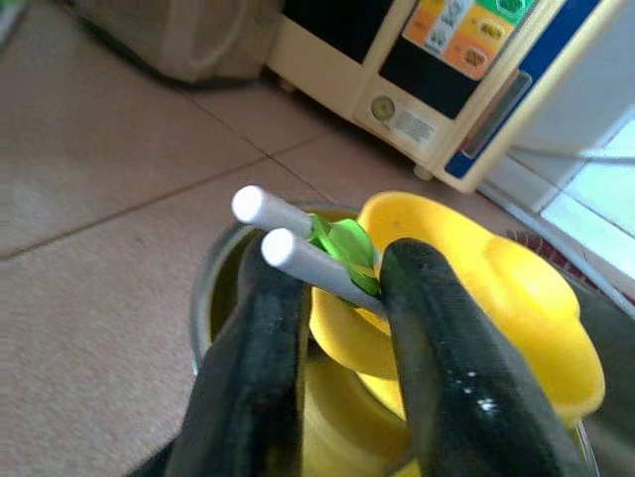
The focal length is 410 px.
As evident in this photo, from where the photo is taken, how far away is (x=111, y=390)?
0.126m

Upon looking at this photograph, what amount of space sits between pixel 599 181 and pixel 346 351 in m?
0.441

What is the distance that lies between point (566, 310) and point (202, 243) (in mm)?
173

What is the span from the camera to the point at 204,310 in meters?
0.134

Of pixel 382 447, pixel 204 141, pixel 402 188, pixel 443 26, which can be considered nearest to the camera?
pixel 382 447

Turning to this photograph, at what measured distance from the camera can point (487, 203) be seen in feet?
1.356

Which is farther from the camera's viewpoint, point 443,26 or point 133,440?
point 443,26

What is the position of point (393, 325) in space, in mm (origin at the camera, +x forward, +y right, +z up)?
(82, 15, -18)

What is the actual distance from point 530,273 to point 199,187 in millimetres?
180

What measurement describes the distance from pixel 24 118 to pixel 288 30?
8.41 inches

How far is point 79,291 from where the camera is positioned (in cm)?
14.5

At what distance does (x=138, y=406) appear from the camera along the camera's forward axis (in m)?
0.127

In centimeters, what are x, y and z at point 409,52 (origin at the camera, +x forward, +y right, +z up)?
(30.1, 6.7, 14.1)

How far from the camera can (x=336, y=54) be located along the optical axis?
0.322 m

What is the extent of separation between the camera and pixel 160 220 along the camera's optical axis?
0.189 m

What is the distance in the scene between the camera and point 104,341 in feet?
0.447

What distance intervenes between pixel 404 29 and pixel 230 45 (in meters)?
0.129

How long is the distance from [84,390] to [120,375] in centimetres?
1.1

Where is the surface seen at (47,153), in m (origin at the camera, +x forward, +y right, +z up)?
(0.188, -0.130, 0.040)

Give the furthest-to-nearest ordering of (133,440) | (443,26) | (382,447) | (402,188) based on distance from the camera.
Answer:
1. (402,188)
2. (443,26)
3. (382,447)
4. (133,440)

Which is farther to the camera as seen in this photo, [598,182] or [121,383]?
[598,182]

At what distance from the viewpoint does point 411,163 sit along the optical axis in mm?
391
